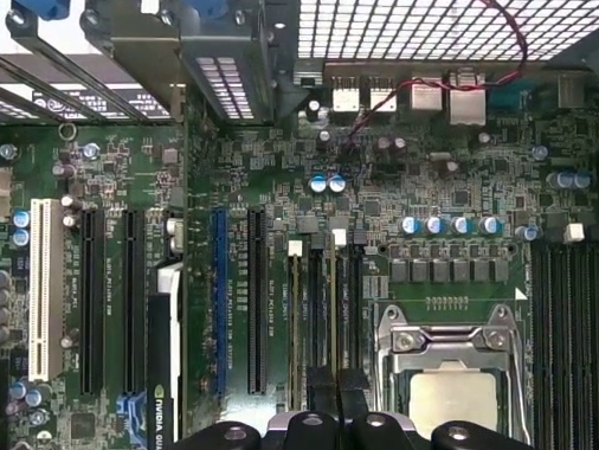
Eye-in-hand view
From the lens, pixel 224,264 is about 233 millimeters away.
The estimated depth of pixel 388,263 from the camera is 237 millimeters.
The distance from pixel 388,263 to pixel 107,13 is 166 millimeters.
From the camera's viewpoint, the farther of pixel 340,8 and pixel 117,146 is pixel 117,146.
